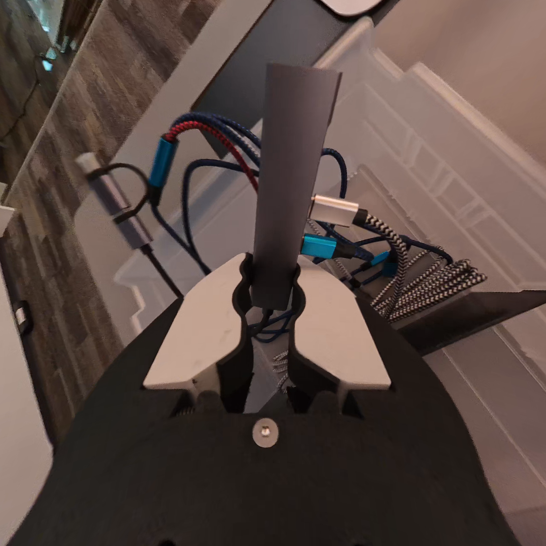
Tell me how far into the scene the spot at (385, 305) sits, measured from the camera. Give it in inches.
6.8 inches
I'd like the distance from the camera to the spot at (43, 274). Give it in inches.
75.4 inches
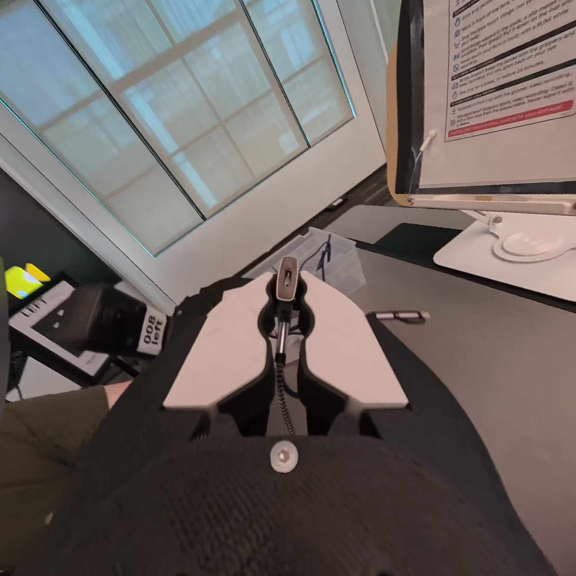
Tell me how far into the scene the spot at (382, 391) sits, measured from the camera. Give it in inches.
2.6 inches
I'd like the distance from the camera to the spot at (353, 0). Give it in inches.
94.7 inches
